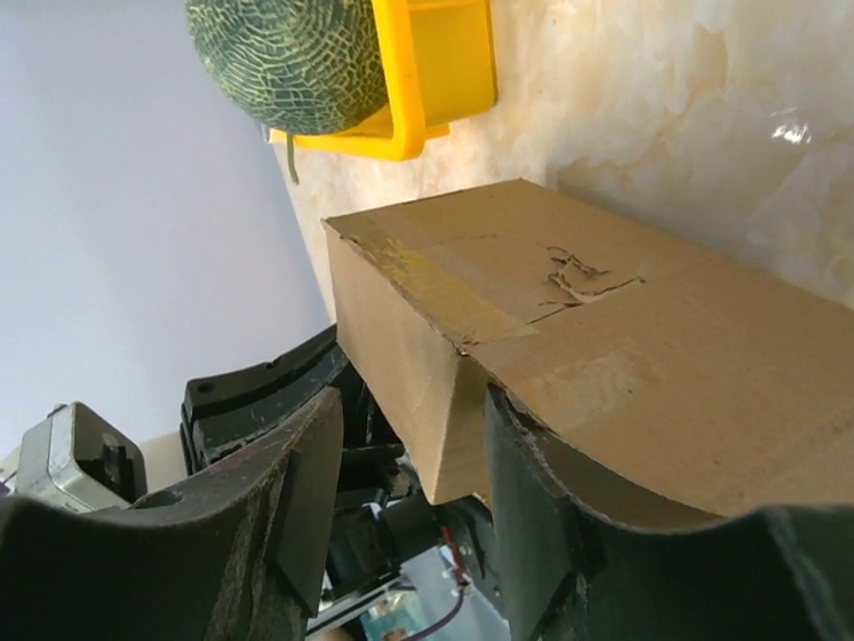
**Question:** The green netted melon at [298, 63] is the destination. Which way should the yellow tray at [434, 40] be pushed: left or right?
(a) left (b) right
**Answer:** (a)

**Question:** Is the yellow tray at [434, 40] supposed to come closer to the camera or go farther from the camera to get to the box at [695, 373]?
(a) closer (b) farther
**Answer:** (a)

**Question:** In the picture, would the yellow tray at [434, 40] be moved right or left to get to the box at [695, 373]?
(a) right (b) left
**Answer:** (a)

**Question:** Judging by the image, which way, down or up, should the box at [695, 373] go to reach the green netted melon at [298, 63]?
(a) up (b) down
**Answer:** (a)

**Question:** When the green netted melon at [298, 63] is moved over to the box at [695, 373], does it end up farther from the camera or closer to it?
(a) farther (b) closer
**Answer:** (b)

**Question:** Ignoring horizontal offset, is the box at [695, 373] down or up from the yellow tray at [434, 40] in the frame?
(a) up (b) down
**Answer:** (b)

